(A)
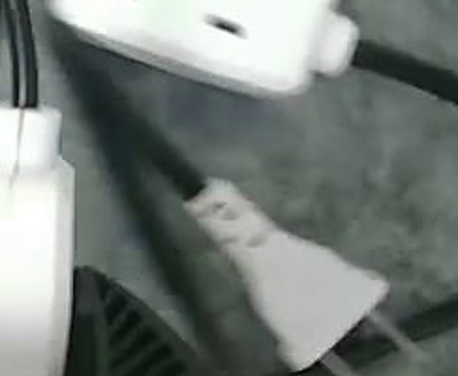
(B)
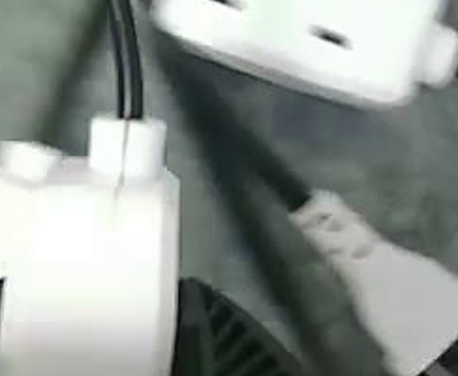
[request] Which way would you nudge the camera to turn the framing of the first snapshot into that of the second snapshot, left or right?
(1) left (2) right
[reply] 1
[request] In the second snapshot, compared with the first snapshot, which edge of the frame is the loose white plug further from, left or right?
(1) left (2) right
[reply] 1
